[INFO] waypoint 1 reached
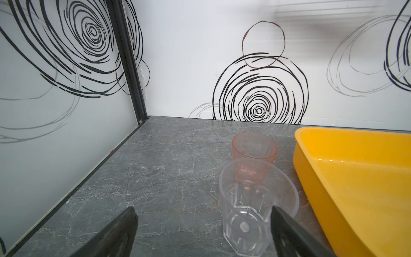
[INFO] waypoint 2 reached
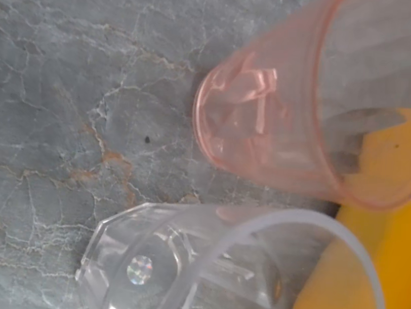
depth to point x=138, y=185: 6.4 inches
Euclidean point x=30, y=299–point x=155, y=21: 5.3 inches
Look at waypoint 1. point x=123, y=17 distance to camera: 16.9 inches
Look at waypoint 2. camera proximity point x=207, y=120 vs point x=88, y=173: point x=88, y=173
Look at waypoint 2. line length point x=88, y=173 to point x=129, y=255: 1.7 inches
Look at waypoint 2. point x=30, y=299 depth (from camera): 5.2 inches
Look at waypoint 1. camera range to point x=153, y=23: 17.5 inches
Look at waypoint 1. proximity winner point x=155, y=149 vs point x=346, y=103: point x=155, y=149
